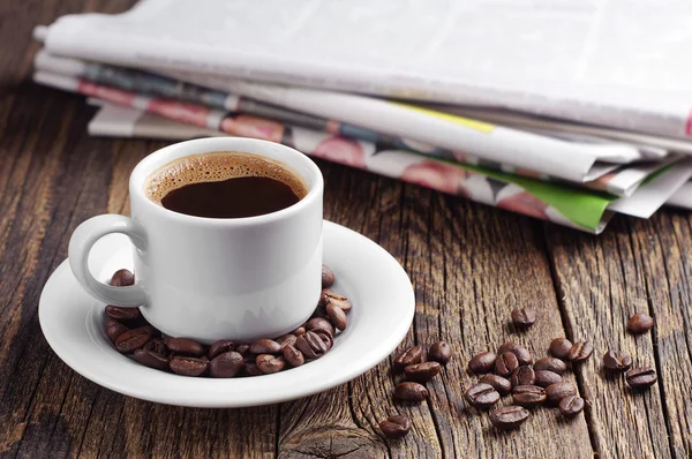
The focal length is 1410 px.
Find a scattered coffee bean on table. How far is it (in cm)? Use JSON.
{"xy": [509, 418], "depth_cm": 46.0}
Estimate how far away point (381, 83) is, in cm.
62.4
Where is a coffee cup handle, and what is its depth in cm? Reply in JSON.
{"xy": [84, 248], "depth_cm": 45.9}
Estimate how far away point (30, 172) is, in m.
0.636
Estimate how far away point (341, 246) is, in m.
0.520
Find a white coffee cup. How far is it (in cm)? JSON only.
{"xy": [215, 255], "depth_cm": 45.1}
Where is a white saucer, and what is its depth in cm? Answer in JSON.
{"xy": [322, 374], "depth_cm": 44.1}
